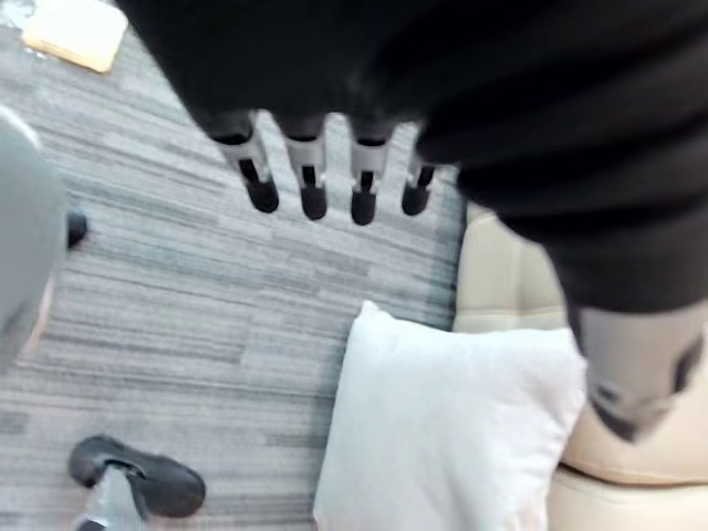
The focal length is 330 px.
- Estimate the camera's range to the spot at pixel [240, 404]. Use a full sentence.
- The depth of the spot at pixel [240, 404] is 577 millimetres.
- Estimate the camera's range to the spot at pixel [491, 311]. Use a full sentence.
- The depth of the spot at pixel [491, 311] is 604 millimetres.
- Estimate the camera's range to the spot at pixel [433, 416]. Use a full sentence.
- The depth of the spot at pixel [433, 416] is 413 millimetres.
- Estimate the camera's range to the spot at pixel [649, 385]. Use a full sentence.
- The depth of the spot at pixel [649, 385] is 116 millimetres.
